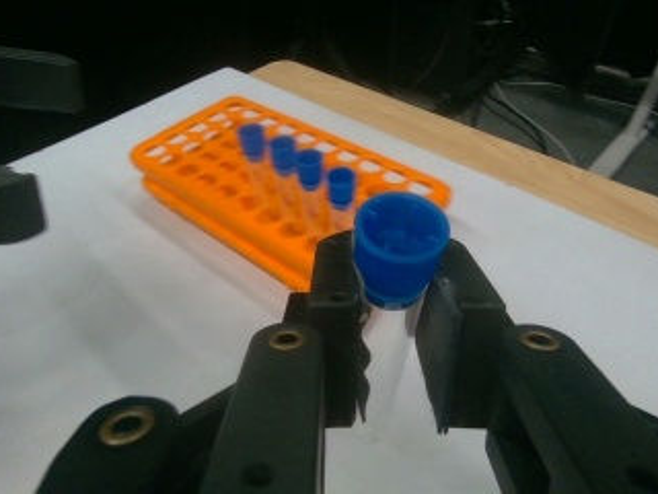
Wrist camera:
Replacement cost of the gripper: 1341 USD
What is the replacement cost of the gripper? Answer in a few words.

1341 USD

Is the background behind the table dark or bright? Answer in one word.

Dark

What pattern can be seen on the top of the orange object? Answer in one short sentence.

It has a grid of holes in rows.

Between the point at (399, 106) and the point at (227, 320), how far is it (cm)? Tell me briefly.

About 35.8 cm apart.

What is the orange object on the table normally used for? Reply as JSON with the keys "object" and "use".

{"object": "orange rack", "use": "holding tubes upright"}

